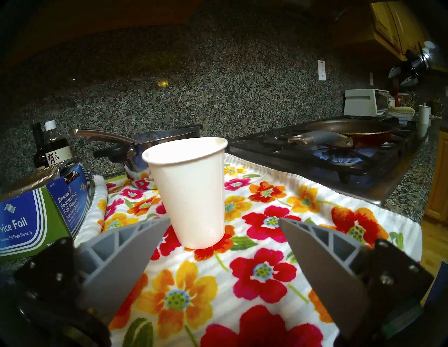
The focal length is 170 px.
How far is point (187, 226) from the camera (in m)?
0.166
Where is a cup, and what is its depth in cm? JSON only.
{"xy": [187, 168], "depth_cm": 13.5}
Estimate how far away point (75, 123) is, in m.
0.445
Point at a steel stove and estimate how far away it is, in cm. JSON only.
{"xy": [366, 174], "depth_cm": 23.1}
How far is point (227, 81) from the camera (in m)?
0.636
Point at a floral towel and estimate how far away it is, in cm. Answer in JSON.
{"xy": [238, 292], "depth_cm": 12.8}
